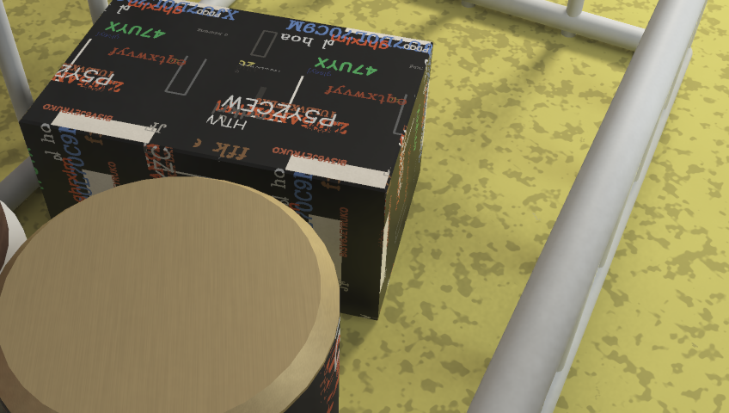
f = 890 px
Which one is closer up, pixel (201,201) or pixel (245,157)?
Pixel (201,201)
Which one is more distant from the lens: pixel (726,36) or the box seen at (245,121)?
Pixel (726,36)
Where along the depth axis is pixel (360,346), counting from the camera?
12.2 inches
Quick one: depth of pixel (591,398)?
11.7 inches
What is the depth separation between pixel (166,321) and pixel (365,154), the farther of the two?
3.9 inches
